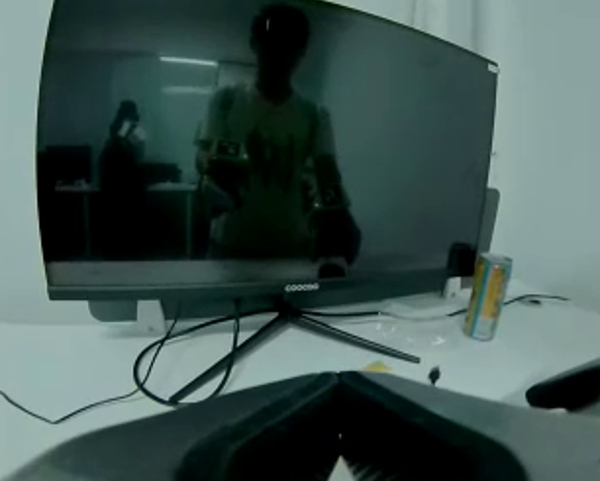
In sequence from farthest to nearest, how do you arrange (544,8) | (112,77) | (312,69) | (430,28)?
(544,8)
(430,28)
(312,69)
(112,77)

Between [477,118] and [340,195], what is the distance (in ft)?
0.843

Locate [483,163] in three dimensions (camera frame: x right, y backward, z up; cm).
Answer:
(29.0, -40.7, 12.0)

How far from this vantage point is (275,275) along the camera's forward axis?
1.193 feet

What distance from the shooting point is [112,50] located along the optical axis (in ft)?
0.804

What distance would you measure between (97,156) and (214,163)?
0.411 feet

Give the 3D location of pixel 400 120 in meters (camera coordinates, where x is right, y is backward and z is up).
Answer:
(0.130, -0.350, 0.155)

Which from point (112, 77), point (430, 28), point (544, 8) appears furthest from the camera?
point (544, 8)

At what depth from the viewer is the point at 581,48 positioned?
45.5cm

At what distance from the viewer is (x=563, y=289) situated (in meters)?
0.587

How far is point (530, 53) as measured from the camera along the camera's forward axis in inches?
23.35

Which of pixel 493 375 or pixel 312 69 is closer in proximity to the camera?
pixel 312 69

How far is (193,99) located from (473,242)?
459 millimetres

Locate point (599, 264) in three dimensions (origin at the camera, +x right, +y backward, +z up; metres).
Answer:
(0.698, -0.501, -0.070)

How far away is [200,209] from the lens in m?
0.318

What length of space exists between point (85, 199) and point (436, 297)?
0.625m

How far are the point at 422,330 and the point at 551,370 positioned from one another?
0.217m

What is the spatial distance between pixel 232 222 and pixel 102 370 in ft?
0.844

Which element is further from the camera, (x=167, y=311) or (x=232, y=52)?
(x=167, y=311)

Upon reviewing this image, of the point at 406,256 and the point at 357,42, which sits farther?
the point at 406,256

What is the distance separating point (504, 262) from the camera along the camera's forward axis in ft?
1.313

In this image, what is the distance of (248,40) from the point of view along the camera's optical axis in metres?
0.278

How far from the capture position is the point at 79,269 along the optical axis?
0.972 ft
